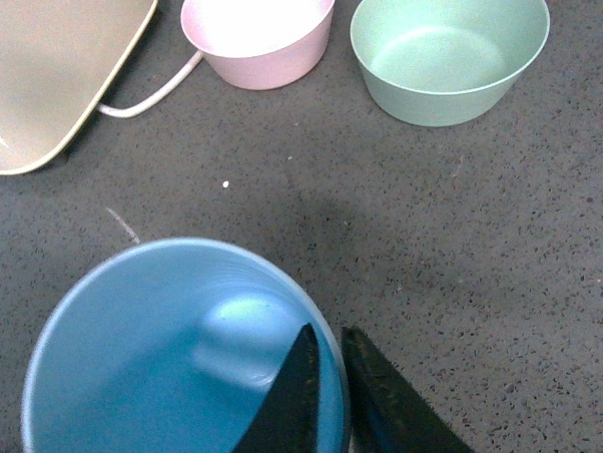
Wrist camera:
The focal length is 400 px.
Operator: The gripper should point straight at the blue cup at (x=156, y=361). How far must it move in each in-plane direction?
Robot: Left by 52 mm / down by 35 mm
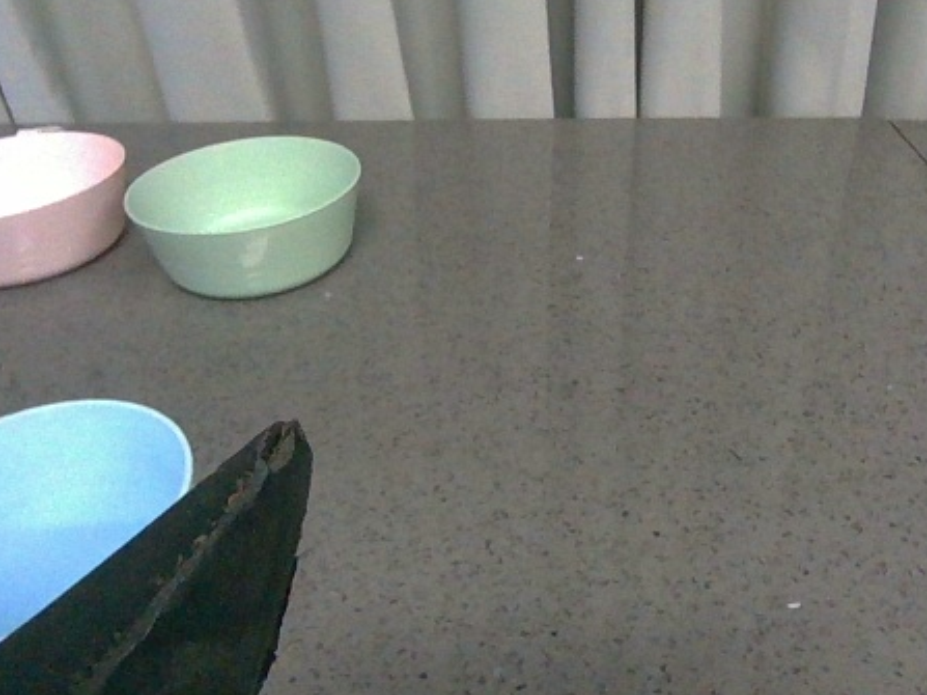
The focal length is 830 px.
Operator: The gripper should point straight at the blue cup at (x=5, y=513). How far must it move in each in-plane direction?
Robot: Left by 156 mm / down by 102 mm
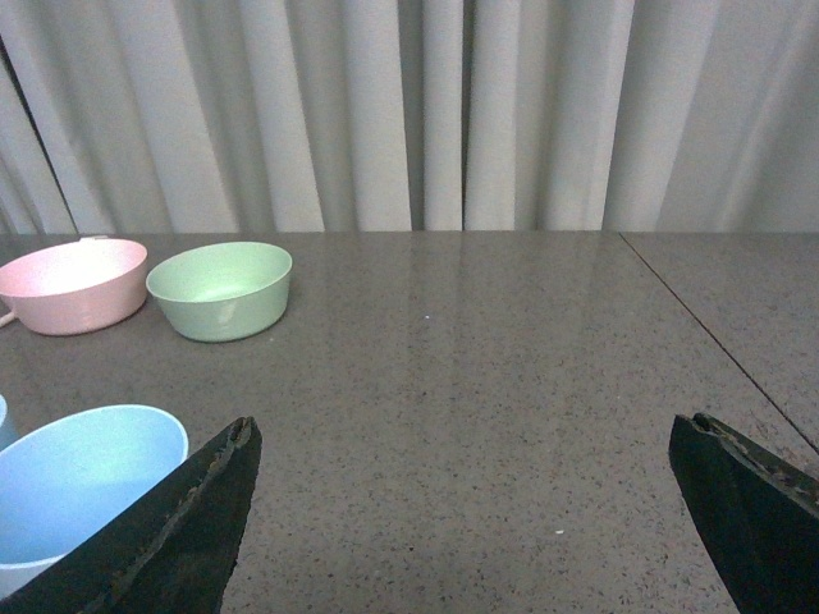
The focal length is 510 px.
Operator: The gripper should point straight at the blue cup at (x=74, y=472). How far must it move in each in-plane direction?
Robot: Left by 155 mm / down by 101 mm
